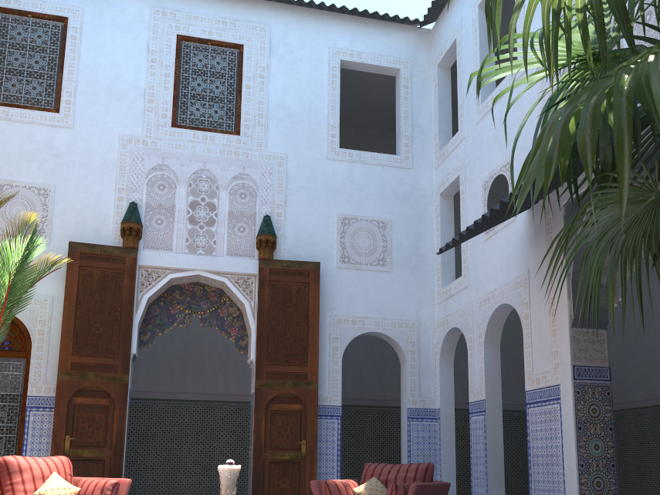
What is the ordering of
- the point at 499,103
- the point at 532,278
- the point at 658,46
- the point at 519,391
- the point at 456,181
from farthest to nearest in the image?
the point at 519,391, the point at 456,181, the point at 499,103, the point at 532,278, the point at 658,46

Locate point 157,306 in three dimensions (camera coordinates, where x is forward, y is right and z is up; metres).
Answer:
(6.34, -1.61, -0.56)

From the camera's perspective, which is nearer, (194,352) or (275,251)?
(275,251)

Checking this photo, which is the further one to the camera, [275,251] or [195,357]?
[195,357]

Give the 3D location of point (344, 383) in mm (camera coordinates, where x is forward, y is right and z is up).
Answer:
(8564, 188, -1745)

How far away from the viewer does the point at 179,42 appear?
22.6 feet

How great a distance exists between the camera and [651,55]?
1.92 metres

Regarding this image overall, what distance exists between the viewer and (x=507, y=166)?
5.50 metres

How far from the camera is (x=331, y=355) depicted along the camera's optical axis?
20.6ft

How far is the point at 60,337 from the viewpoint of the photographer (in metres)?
5.78

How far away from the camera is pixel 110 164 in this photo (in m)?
6.36

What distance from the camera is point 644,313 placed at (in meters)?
8.50

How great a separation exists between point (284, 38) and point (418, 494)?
487 cm

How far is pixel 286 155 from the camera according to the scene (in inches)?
267

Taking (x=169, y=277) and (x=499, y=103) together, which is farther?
(x=169, y=277)

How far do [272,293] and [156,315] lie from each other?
3.67ft

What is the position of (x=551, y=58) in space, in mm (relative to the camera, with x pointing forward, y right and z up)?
(2558, 804, 678)

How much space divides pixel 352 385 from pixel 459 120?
3.70 metres

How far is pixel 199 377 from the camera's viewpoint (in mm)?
8172

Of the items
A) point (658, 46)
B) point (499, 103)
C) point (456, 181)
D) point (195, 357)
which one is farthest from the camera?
point (195, 357)

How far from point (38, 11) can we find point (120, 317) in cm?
299

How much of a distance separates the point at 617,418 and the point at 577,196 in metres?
6.54

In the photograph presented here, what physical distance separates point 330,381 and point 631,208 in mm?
3676
